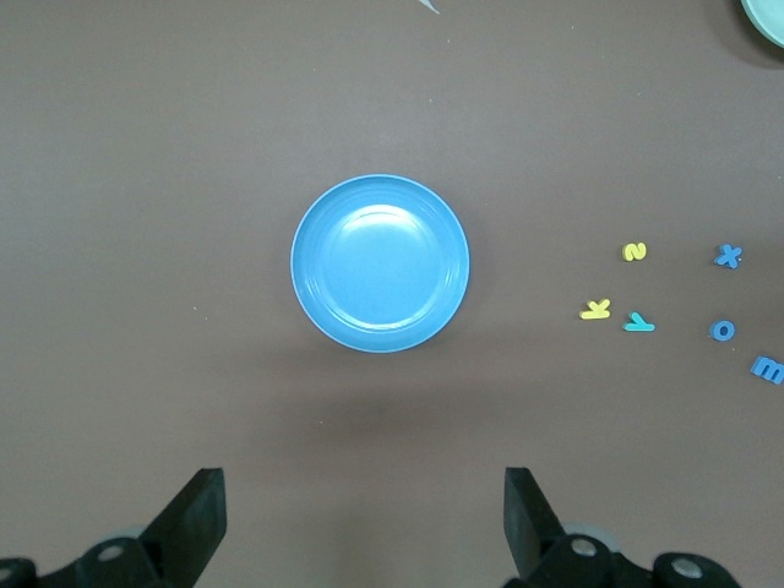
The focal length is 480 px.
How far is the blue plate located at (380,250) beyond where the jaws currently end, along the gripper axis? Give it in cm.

For the fingertips to be even with the blue plate located at (380,250), the arm must advance 38.3 cm.

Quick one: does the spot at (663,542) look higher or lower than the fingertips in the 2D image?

In the 2D image, the spot at (663,542) appears lower than the fingertips.

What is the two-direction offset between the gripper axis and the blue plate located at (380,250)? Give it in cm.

The alignment correction needed for the blue plate located at (380,250) in the tool frame is 0.8 cm to the left and 8.4 cm up.

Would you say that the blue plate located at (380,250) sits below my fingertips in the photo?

No.

